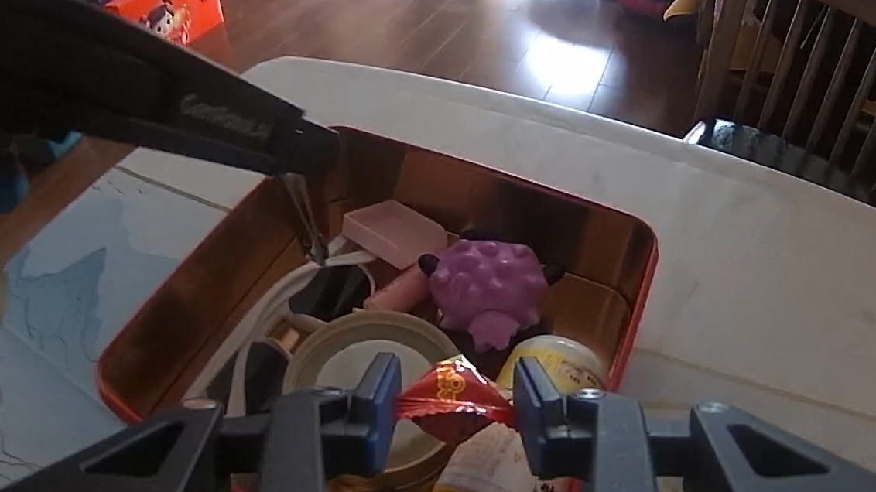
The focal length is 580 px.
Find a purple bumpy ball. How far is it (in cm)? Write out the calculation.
Position in the image: (486, 287)
Edges: (431, 293), (542, 298)
Size in pixels = sqrt((542 - 431)**2 + (298 - 293)**2) = 111 px
Real size ~ 4.9 cm
Depth = focal length * real size / size in pixels = 580 * 4.9 / 111 = 25.6 cm
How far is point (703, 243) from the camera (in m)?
0.327
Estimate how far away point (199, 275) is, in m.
0.238
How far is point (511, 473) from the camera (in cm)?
17.9
